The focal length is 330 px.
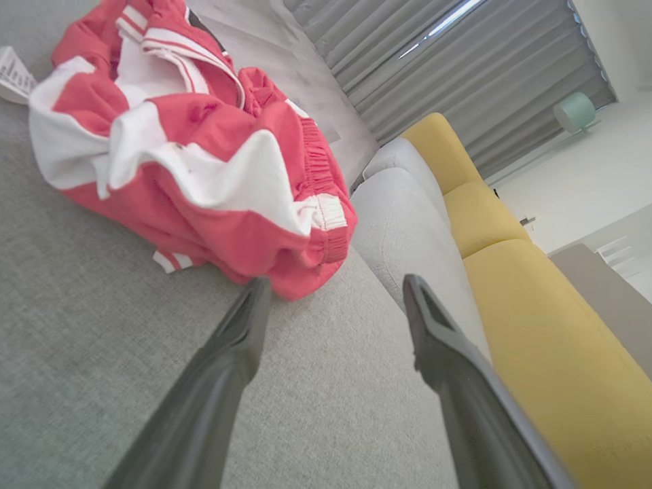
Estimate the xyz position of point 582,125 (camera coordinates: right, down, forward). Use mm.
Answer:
(2123, -992, 2669)

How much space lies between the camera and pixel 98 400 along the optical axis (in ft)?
0.419

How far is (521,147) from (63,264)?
396.1 cm

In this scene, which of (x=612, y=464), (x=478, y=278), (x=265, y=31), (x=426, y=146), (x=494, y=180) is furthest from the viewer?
(x=494, y=180)

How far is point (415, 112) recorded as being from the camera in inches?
134.89

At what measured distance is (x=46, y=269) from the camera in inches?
5.39

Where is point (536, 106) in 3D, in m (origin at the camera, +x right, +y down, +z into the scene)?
(2.052, -1.349, 3.176)

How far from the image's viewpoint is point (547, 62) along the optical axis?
119.22 inches

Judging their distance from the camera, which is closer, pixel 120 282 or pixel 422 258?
pixel 120 282

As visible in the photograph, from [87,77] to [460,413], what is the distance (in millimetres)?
182

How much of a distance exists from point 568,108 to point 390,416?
3326 mm

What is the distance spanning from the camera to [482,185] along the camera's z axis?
252.6cm

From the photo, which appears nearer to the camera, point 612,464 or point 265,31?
point 612,464

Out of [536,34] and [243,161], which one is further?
[536,34]

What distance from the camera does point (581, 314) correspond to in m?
0.981

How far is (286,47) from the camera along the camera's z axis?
2408 mm

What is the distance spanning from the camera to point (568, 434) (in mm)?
693

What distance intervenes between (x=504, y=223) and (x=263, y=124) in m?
1.870

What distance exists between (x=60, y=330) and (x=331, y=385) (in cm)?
16.5

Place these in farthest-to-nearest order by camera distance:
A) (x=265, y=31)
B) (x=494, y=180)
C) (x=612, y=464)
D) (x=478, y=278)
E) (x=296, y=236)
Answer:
(x=494, y=180) → (x=265, y=31) → (x=478, y=278) → (x=612, y=464) → (x=296, y=236)

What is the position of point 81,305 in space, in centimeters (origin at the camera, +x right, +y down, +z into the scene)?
(-10.4, 2.6, 14.0)

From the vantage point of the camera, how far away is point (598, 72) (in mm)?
2973

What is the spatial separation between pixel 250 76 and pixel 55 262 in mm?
198
